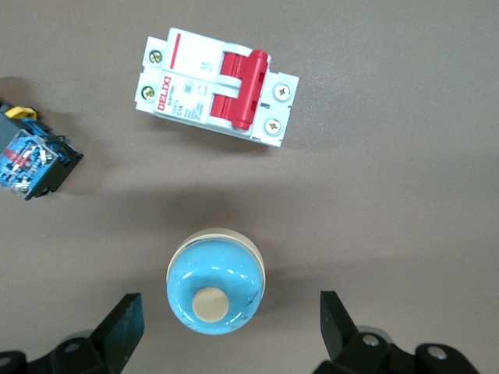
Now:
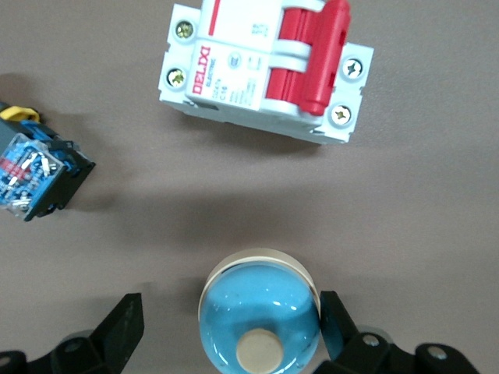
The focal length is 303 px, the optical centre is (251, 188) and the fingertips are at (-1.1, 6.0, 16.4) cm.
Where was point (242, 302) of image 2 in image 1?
[199, 268]
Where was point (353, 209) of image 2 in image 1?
[294, 199]
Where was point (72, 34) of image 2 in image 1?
[65, 46]
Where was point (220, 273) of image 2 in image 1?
[184, 247]
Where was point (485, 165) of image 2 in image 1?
[398, 167]
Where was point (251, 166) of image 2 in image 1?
[212, 161]
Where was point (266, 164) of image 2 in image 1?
[224, 160]
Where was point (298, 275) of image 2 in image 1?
[247, 249]
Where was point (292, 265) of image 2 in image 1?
[243, 242]
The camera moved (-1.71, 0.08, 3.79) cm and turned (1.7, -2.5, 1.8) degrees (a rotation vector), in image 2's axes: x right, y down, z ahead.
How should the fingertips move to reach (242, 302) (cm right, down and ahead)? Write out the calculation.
Same point in image 1: (199, 268)
Lens distortion: small
With the camera's turn undone = (199, 268) rotated by (-1.7, 2.5, -1.8) degrees = (215, 279)
Shift in x = 215 − 242 = -27 px
Pixels from centre = 215 − 251 = -36 px
Depth = (focal length × move right − pixels from centre × move ahead) / shift = (303 × (-1.71) − (-36) × 3.79) / (-27) = (-518.13 − (-136.44)) / (-27) = -381.69 / (-27) = 14.1 cm
Right of the camera = (x − centre x) × depth / focal length = (242 − 251) × 14.1 / 303 = -0.4 cm
Down from the camera = (y − centre y) × depth / focal length = (302 − 188) × 14.1 / 303 = 5.3 cm
From the fingertips = (right, down, depth) − fingertips = (-0.4, 5.3, 14.1) − (-1.1, 6.0, 16.4) = (0.7, -0.7, -2.3) cm
Would the fingertips close on that exact spot? yes
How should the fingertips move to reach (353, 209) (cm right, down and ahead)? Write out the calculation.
Same point in image 1: (294, 199)
Lens distortion: small
With the camera's turn undone = (294, 199) rotated by (-1.7, 2.5, -1.8) degrees = (308, 207)
Shift in x = 308 − 353 = -45 px
Pixels from centre = 308 − 251 = 57 px
Depth = (focal length × move right − pixels from centre × move ahead) / shift = (303 × (-1.71) − 57 × 3.79) / (-45) = (-518.13 − 216.03) / (-45) = -734.16 / (-45) = 16.3 cm
Right of the camera = (x − centre x) × depth / focal length = (353 − 251) × 16.3 / 303 = 5.5 cm
Down from the camera = (y − centre y) × depth / focal length = (209 − 188) × 16.3 / 303 = 1.1 cm
From the fingertips = (right, down, depth) − fingertips = (5.5, 1.1, 16.3) − (-1.1, 6.0, 16.4) = (6.6, -4.9, -0.1) cm
Would the fingertips close on that exact spot? no
